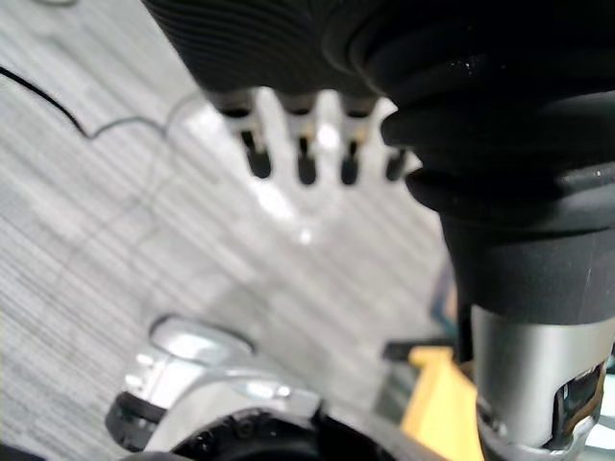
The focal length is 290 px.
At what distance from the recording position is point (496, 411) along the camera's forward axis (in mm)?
86

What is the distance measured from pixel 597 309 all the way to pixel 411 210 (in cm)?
80.8

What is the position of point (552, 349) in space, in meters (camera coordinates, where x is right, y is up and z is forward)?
(0.056, -0.026, 0.069)

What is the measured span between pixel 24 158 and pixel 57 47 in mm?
238

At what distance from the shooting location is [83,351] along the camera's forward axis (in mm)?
426

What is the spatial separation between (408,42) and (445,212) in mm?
37

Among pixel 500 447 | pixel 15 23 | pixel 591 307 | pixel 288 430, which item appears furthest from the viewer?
pixel 15 23

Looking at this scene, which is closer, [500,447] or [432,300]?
[500,447]

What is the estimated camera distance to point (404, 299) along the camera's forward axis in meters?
0.724

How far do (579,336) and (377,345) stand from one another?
2.057ft

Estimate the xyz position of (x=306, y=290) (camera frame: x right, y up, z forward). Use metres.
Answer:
(-0.022, -0.111, 0.613)

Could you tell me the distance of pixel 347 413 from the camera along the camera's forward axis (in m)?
0.141

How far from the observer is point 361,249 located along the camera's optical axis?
2.339 ft

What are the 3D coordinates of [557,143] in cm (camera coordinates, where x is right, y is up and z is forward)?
(4.1, 1.6, 5.0)

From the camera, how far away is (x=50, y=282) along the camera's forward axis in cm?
43.4

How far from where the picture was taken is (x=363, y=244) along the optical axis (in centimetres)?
72.0

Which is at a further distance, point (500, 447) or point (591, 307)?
point (500, 447)

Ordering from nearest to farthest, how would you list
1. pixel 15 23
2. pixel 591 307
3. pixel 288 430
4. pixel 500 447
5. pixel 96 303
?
pixel 591 307 → pixel 500 447 → pixel 288 430 → pixel 96 303 → pixel 15 23

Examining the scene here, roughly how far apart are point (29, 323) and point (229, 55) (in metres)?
0.533

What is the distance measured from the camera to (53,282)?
1.429 ft

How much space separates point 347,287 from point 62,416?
20.27 inches

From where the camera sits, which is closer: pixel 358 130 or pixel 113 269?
pixel 358 130

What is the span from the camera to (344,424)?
132 millimetres
